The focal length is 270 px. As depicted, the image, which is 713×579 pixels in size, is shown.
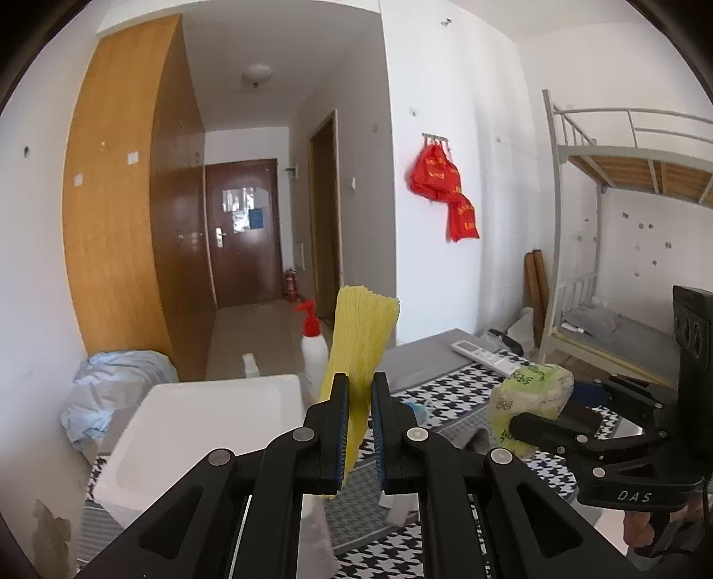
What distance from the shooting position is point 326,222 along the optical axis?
273.6cm

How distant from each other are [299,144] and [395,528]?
11.622ft

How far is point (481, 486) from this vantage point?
62 millimetres

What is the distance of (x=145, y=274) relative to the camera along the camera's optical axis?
3.389 ft

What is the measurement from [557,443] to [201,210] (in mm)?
3698

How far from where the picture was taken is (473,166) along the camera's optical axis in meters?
1.551

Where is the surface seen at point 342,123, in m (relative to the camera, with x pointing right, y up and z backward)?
(-0.126, 1.439, -1.763)

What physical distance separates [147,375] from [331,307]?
2.202 m

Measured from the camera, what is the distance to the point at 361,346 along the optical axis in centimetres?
11.9

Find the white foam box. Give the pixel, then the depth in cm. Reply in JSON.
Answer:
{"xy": [196, 427], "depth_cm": 22.0}

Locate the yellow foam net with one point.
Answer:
(363, 330)

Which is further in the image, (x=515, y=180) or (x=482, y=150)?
(x=515, y=180)

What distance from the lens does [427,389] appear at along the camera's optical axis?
1.668 ft

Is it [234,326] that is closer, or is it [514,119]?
[514,119]

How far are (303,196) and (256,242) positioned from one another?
1.060 meters

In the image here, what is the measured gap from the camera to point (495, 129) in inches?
61.41

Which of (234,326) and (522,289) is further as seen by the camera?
(234,326)

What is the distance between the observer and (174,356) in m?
1.203

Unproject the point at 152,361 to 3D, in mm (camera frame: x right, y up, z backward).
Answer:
(-1002, -249, -1039)
